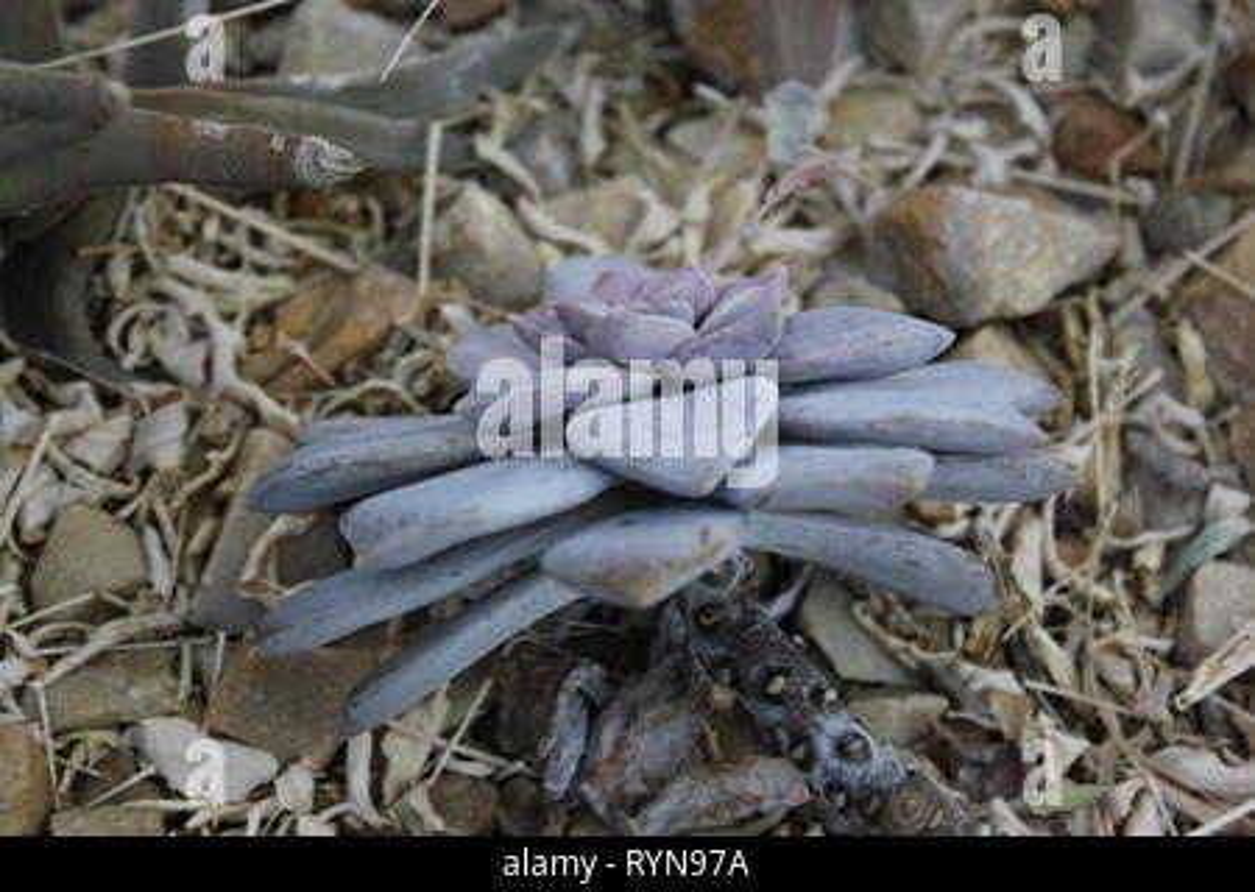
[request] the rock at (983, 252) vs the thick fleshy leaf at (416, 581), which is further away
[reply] rock
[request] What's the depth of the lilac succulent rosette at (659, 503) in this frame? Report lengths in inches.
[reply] 13.7
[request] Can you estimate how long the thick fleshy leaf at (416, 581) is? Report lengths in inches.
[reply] 2.6
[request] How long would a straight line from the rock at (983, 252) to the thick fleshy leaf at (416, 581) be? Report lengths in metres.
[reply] 0.156
